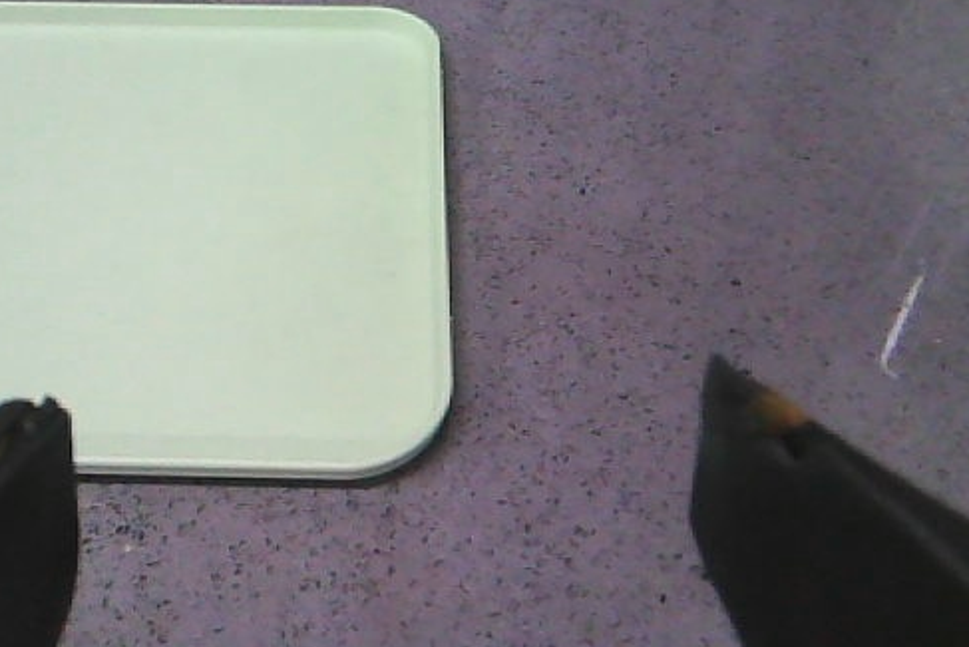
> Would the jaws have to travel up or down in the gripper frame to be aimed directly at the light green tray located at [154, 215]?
Move down.
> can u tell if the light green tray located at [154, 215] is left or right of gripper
Left, I think.
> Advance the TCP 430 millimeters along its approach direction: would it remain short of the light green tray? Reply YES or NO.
NO
